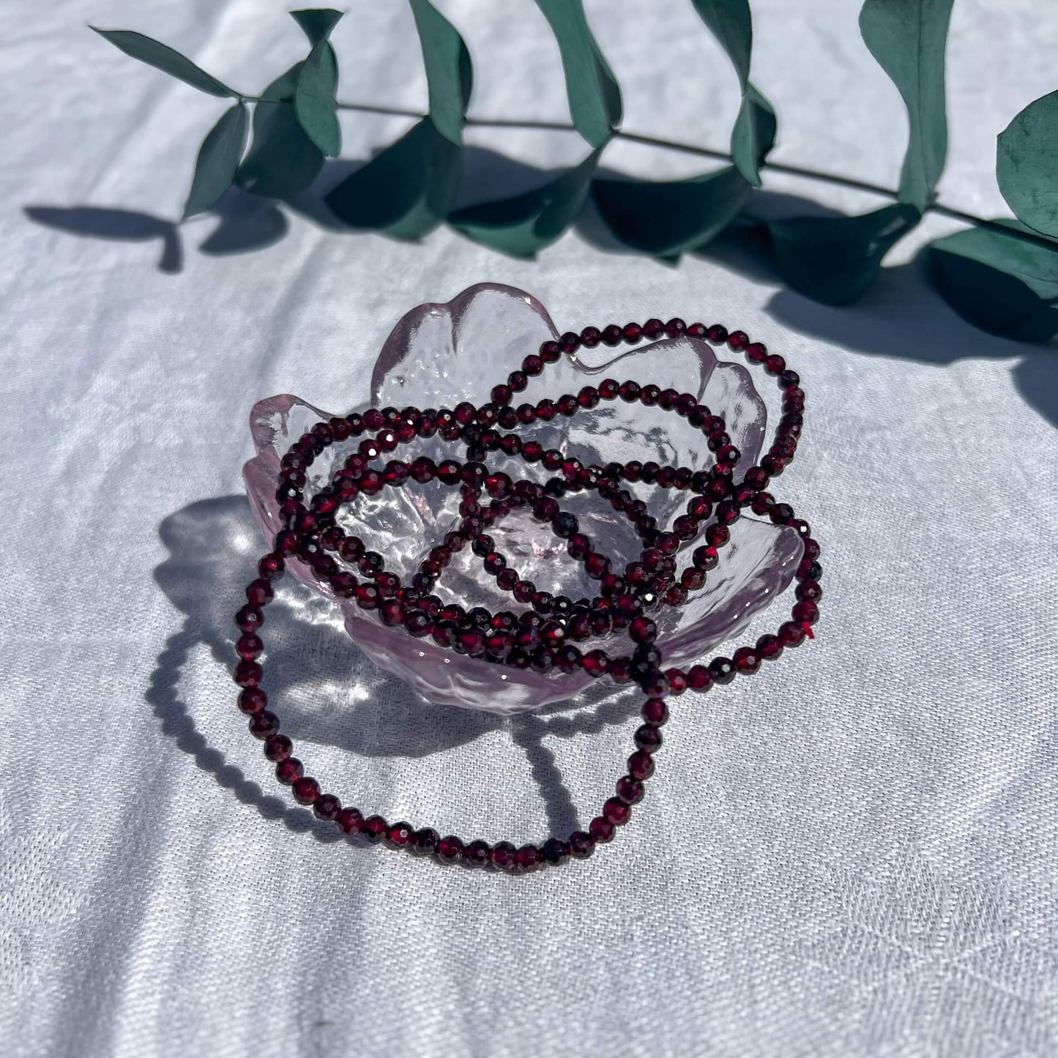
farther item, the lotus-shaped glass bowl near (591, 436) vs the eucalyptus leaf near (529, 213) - the eucalyptus leaf
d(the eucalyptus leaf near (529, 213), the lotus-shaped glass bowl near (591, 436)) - 0.068 m
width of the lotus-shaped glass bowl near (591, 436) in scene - 0.088 m
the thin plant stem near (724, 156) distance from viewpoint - 0.345 m
